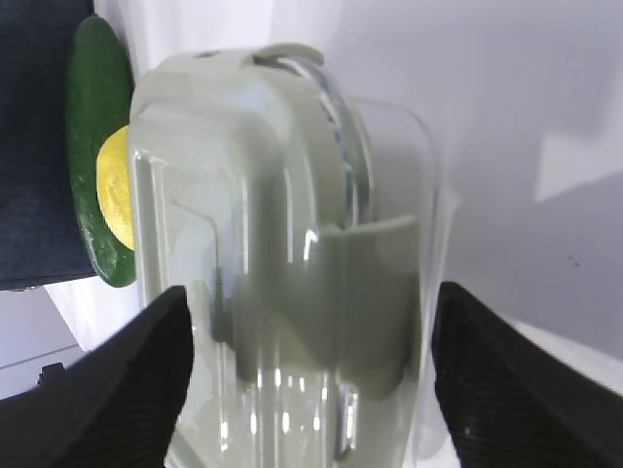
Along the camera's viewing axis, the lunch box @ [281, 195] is 9 centimetres out.
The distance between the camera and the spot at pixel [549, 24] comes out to 10 centimetres.
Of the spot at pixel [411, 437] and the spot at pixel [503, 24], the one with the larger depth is the spot at pixel [411, 437].
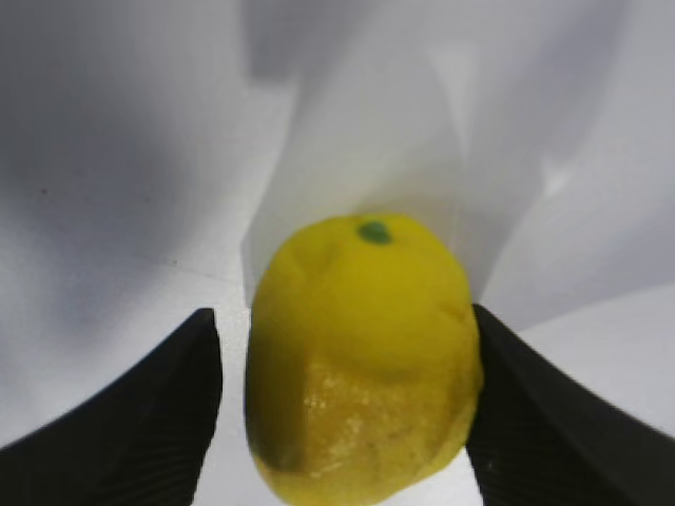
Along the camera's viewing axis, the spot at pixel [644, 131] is 10 centimetres out.
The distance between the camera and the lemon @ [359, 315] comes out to 9 centimetres.
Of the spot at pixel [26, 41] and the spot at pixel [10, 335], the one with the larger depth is the spot at pixel [10, 335].
